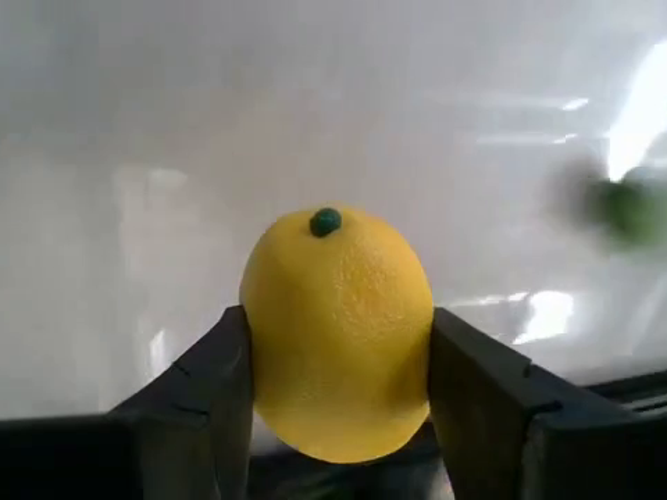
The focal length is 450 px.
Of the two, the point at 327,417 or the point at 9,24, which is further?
the point at 9,24

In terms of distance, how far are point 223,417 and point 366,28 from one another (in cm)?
12.9

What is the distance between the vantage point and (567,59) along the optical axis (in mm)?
179

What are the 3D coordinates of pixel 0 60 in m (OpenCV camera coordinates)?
(-0.091, -0.052, 0.117)

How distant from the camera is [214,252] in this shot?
0.166 m

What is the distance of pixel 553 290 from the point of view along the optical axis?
243 mm

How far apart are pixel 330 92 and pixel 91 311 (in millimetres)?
117

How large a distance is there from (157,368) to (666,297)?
0.290 m

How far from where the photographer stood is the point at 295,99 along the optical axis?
15.0cm

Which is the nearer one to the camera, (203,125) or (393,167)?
(203,125)

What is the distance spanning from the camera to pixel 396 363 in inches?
3.48

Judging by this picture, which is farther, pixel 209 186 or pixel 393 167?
pixel 393 167

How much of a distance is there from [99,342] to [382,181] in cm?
12.5

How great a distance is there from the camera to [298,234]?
95 millimetres

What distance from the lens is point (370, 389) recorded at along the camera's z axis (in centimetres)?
8.7

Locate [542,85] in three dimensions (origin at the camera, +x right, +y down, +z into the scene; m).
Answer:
(0.081, -0.064, 0.181)

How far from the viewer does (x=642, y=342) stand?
0.297 metres

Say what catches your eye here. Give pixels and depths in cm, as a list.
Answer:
- yellow fruit (336, 331): 8.6 cm
